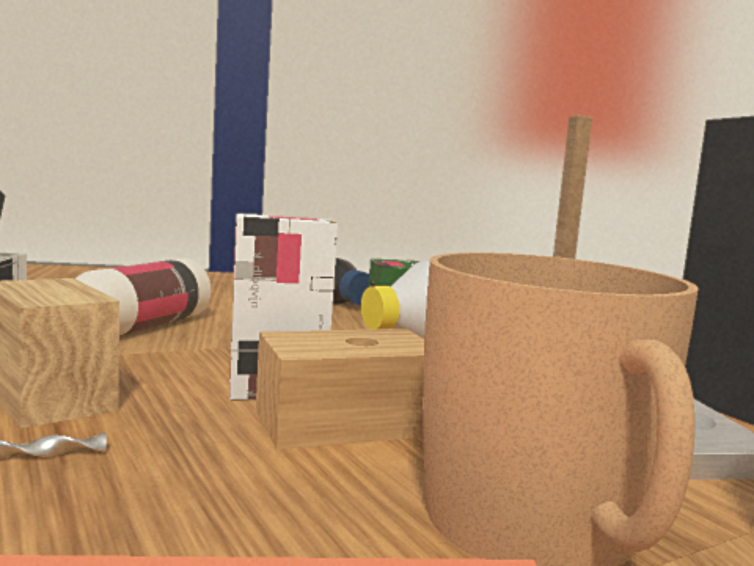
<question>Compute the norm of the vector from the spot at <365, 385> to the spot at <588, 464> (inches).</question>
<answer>5</answer>
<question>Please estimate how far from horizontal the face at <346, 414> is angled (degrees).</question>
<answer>90</answer>
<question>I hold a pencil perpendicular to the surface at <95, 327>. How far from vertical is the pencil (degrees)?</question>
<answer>90</answer>
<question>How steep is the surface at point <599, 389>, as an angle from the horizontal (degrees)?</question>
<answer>87</answer>
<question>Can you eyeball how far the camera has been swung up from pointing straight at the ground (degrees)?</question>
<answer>81</answer>
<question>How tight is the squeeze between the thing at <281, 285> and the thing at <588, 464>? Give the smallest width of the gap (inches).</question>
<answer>4</answer>
